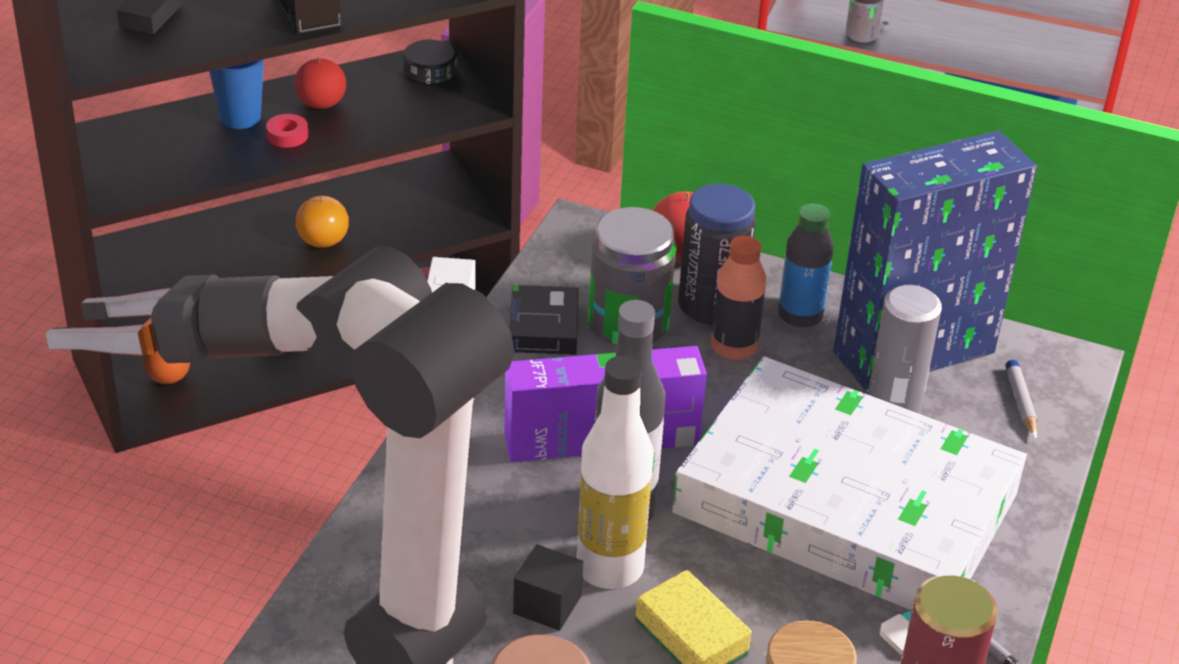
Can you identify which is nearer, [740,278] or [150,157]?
[740,278]

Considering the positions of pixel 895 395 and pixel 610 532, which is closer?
pixel 610 532

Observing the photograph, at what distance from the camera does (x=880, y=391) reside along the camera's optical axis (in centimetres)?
188.7

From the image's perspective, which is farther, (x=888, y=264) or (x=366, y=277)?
(x=888, y=264)

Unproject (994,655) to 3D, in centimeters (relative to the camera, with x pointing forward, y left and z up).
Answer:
(167.6, -34.6, -27.6)

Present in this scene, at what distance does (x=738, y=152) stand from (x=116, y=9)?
39.71 inches

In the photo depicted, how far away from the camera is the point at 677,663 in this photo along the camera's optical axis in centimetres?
166.0

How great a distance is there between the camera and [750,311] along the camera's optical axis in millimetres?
1931

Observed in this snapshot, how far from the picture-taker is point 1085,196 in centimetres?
219.3

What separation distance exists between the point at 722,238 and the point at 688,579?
0.390 meters

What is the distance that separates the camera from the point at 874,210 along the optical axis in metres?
1.835

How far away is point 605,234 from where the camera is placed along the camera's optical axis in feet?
6.293

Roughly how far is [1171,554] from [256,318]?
1.900 m

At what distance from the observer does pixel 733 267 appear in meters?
1.911

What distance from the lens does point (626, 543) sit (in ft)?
5.547

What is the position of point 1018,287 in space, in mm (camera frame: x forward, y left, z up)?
(2299, -502, 52)

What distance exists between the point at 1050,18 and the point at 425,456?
100.86 inches
